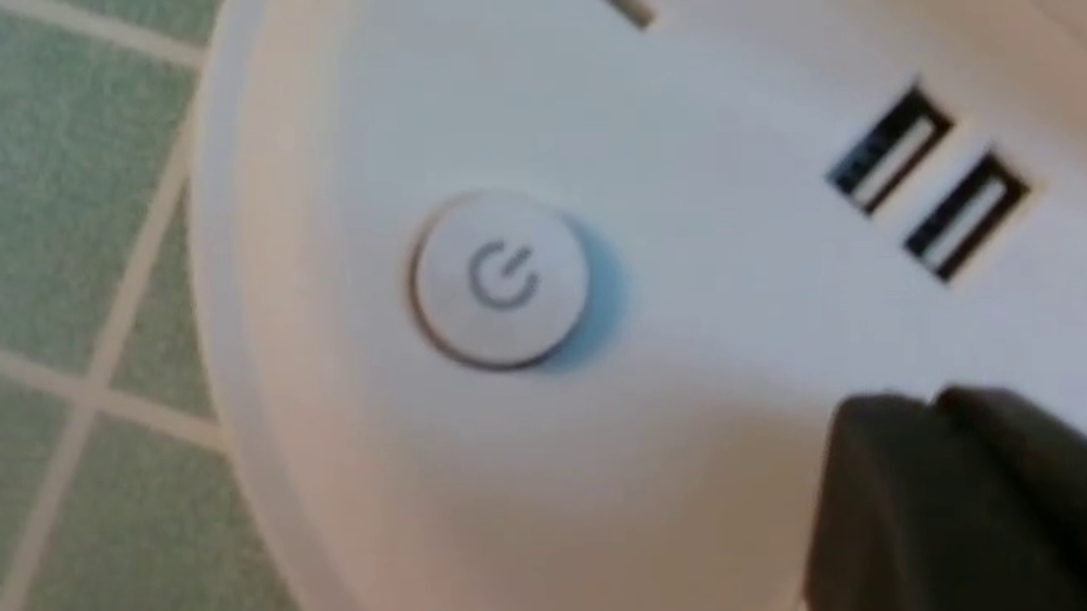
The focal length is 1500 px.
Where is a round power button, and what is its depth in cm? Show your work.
Position in the image: (503, 256)
Edges: (412, 279), (588, 279)
Size in pixels = 588 - 412 = 176 px
True size ≈ 1.5 cm
Depth = focal length · true size / size in pixels = 1500 · 1.5 / 176 = 12.8 cm
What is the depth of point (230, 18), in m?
0.142
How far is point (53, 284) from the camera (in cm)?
16.0
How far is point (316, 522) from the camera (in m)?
0.130
